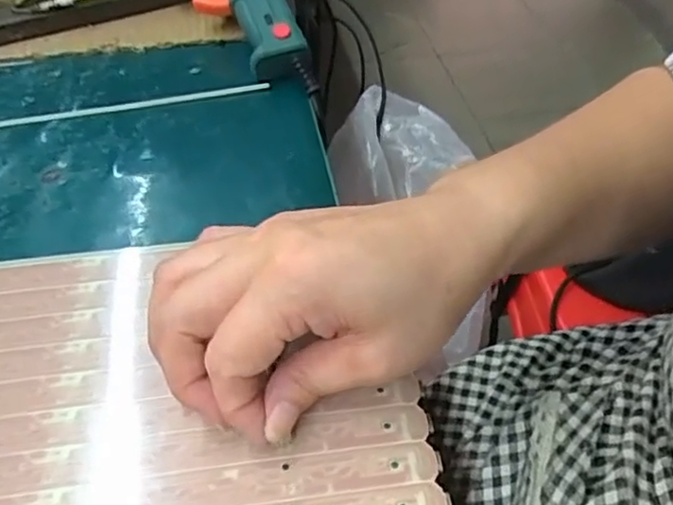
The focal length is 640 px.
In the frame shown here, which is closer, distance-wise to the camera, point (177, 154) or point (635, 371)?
point (635, 371)

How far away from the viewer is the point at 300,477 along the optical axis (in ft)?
0.81

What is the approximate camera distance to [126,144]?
0.40m

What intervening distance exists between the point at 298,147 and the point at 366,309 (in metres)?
0.20

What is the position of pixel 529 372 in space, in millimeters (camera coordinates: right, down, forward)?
(125, 77, 401)

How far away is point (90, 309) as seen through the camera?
12.05 inches

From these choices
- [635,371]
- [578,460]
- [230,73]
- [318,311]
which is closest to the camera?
[318,311]

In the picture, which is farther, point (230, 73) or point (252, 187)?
point (230, 73)

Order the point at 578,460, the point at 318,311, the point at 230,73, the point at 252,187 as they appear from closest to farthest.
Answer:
1. the point at 318,311
2. the point at 578,460
3. the point at 252,187
4. the point at 230,73

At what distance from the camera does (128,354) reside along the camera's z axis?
0.946 ft

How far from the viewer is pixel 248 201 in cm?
36.8

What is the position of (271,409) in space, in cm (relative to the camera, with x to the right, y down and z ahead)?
(-2.4, 6.0, 24.5)

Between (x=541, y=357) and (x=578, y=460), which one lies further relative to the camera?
(x=541, y=357)

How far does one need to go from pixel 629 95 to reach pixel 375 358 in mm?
227

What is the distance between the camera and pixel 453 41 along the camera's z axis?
6.667 feet

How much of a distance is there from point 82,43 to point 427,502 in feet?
1.35

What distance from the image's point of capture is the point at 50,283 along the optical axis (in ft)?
1.05

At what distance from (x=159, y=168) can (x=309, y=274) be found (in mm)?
209

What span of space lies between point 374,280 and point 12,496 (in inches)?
6.30

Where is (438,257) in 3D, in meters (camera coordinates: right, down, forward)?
(0.037, 0.002, 0.226)

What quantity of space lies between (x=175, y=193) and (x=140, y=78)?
12.1cm

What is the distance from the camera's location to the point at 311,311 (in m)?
0.22

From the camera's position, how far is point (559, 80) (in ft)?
6.44
